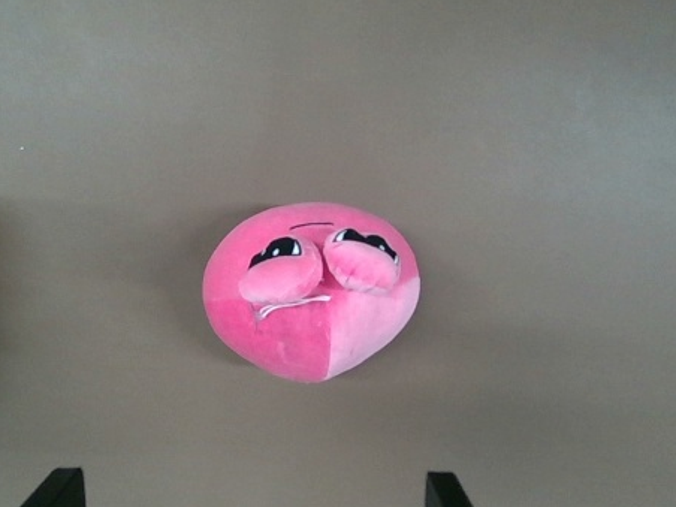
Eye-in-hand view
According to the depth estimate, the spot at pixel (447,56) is 557 millimeters from the camera.
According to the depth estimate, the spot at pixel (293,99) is 549 millimeters from the camera.
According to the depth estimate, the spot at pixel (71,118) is 530 millimeters from the camera.
